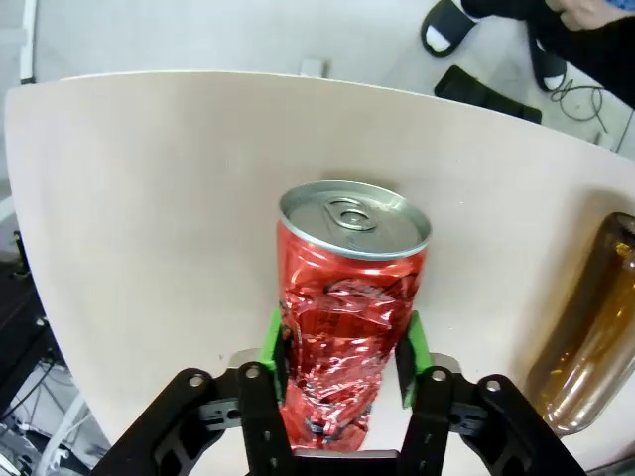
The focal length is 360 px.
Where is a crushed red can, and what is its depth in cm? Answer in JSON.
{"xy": [351, 297], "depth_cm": 10.6}
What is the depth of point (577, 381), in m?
0.153
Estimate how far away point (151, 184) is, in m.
0.136
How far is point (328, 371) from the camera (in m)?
0.118
